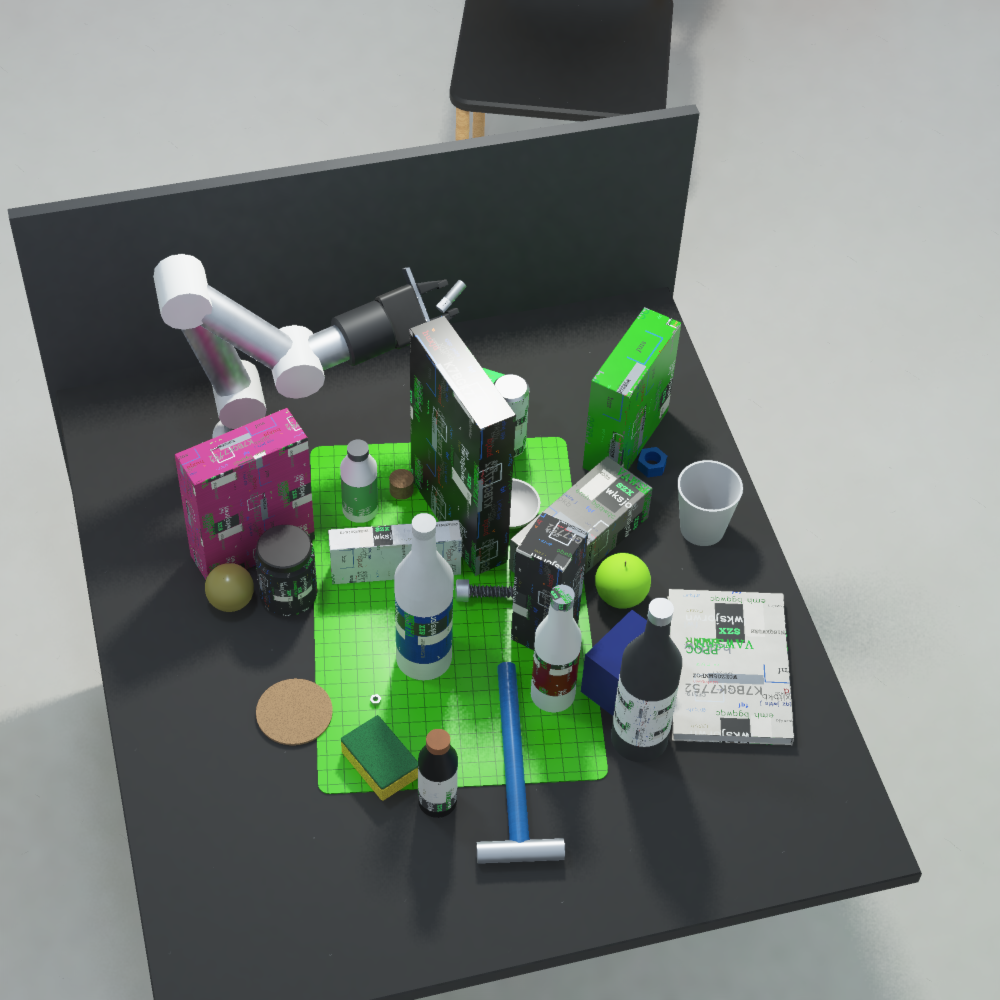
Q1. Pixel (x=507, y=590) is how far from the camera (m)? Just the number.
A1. 2.69

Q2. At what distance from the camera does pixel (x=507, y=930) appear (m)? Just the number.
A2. 2.41

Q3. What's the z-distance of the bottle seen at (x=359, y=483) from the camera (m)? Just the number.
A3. 2.71

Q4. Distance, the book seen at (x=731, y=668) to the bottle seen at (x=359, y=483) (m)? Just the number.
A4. 0.57

